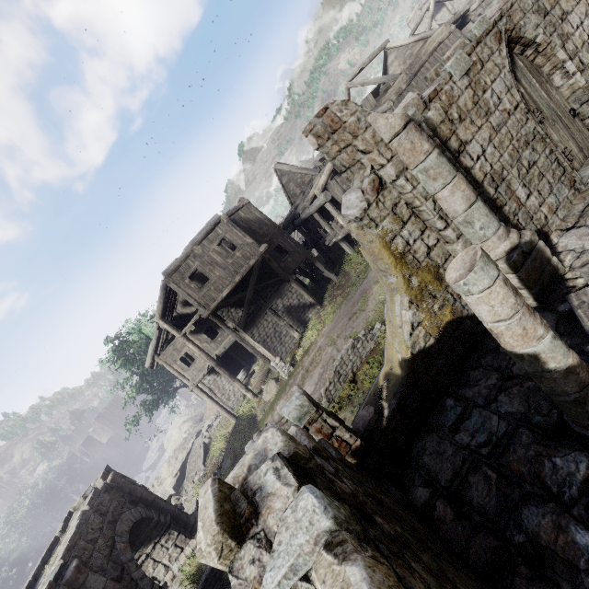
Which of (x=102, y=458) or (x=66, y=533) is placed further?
(x=102, y=458)

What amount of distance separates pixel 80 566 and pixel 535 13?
779 inches

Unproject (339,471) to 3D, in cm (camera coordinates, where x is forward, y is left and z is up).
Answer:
(352, -53, -212)

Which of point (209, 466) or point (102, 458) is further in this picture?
point (102, 458)

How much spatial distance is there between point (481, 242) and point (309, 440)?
17.1 feet

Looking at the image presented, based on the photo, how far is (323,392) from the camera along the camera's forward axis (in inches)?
457

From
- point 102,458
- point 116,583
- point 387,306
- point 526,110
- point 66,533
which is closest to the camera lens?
point 387,306

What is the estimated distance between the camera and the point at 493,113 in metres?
6.69

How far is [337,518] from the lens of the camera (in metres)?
1.65

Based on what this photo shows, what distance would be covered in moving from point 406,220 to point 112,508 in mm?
16116

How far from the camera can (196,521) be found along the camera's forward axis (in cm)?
1527

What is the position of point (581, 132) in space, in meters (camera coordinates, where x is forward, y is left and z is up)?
(7.89, -7.68, 4.35)

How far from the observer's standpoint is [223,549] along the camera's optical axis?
1.79 meters

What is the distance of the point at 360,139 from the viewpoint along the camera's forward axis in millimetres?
5406

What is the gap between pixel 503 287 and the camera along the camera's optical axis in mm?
3287

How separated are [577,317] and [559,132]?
5.63m

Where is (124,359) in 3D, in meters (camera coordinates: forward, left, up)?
(27.83, 16.04, -6.13)

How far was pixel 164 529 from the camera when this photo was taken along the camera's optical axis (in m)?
13.9

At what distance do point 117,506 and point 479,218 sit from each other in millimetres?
17248

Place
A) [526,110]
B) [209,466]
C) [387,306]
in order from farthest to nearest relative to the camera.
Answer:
1. [209,466]
2. [526,110]
3. [387,306]

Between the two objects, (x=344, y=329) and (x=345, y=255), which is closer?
(x=344, y=329)

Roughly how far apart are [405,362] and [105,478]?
15.7 m

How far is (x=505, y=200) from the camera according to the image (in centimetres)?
684
